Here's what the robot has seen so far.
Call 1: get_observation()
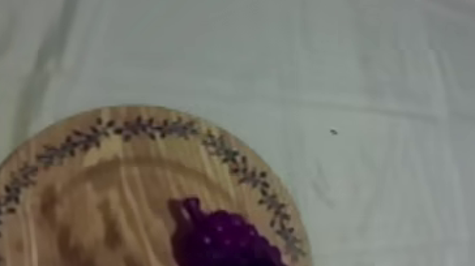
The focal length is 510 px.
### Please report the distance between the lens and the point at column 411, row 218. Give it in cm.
~60.3cm.

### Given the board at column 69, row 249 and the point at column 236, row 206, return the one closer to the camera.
The board at column 69, row 249.

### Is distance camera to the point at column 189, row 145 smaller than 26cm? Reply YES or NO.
NO.

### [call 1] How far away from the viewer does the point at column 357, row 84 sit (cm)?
~64.5cm.

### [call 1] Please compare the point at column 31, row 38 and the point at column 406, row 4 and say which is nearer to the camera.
The point at column 31, row 38.

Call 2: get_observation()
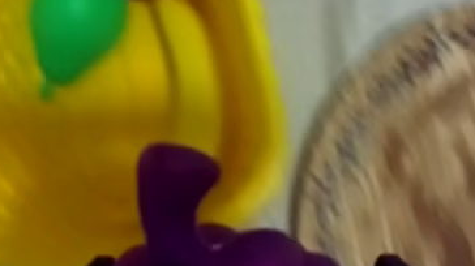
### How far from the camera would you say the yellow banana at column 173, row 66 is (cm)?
~35.4cm.

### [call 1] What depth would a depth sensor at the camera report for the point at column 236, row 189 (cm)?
~52.7cm.

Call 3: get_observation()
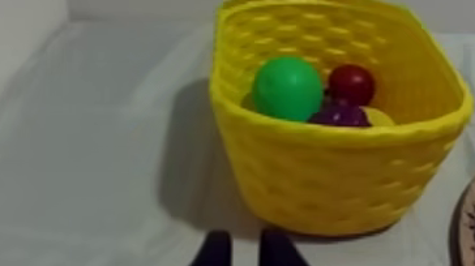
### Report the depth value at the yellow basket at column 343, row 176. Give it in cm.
~33.3cm.

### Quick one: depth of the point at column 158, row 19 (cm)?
~73.7cm.

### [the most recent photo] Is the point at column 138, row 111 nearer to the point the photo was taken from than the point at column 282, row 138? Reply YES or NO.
NO.

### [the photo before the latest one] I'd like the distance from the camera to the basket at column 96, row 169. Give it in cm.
~35.0cm.

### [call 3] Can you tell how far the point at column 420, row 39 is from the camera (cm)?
~43.1cm.

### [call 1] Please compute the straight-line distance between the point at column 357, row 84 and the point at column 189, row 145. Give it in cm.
~25.2cm.

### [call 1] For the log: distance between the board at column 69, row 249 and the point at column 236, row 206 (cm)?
~17.6cm.

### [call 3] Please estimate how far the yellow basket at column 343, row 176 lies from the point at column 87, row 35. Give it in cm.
~50.9cm.

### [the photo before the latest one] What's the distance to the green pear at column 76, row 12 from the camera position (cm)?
~31.8cm.

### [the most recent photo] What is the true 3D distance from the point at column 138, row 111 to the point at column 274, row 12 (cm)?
~17.9cm.

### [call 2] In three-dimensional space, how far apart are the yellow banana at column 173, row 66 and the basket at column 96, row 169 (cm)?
~9.2cm.

